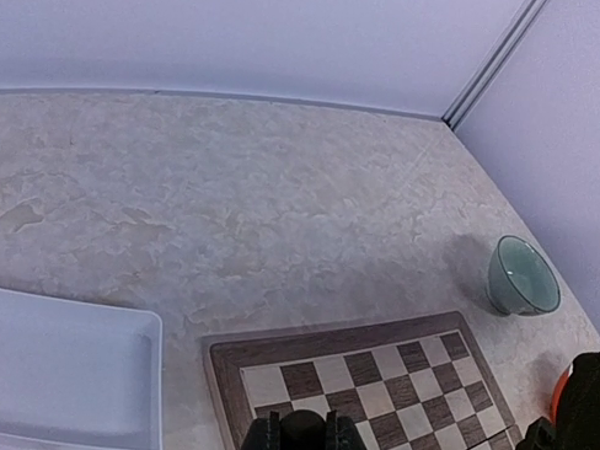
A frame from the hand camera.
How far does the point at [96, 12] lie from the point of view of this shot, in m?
0.430 m
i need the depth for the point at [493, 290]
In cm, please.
51.6 cm
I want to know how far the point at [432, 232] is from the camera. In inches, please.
22.8 in
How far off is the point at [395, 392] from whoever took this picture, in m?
0.356 m
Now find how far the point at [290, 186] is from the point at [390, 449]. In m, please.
0.317 m
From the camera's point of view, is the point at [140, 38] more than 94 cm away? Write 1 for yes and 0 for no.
0
